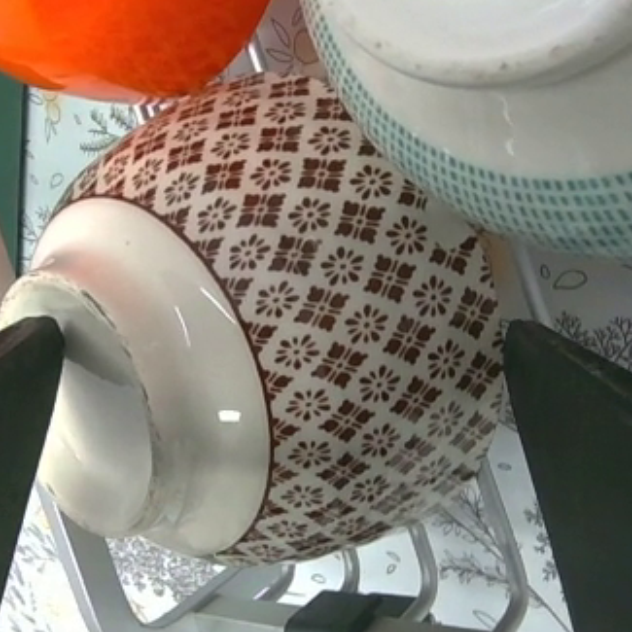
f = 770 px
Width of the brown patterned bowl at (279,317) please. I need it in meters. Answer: Maybe 0.079 meters.
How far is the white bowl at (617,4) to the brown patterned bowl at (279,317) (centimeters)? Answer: The distance is about 7.1 centimeters.
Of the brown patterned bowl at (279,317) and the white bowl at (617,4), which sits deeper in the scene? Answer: Looks like the brown patterned bowl.
